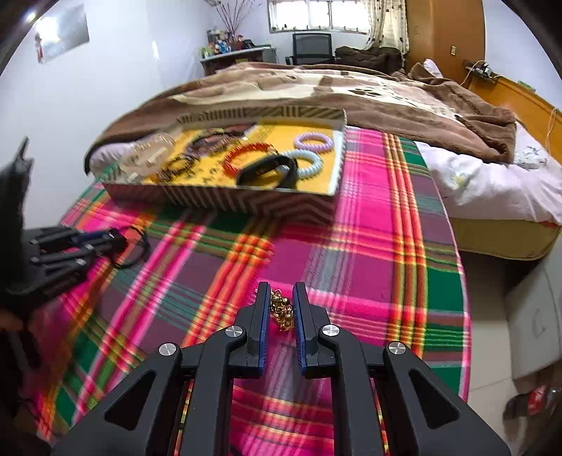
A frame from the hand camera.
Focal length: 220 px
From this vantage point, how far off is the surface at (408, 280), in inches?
5.5
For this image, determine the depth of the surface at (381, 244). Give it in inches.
6.5
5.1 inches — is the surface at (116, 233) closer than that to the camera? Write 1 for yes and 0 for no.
0
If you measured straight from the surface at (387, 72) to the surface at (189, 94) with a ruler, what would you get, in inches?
74.4
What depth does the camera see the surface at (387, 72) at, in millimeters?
1431
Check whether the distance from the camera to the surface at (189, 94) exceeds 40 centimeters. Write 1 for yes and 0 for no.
1
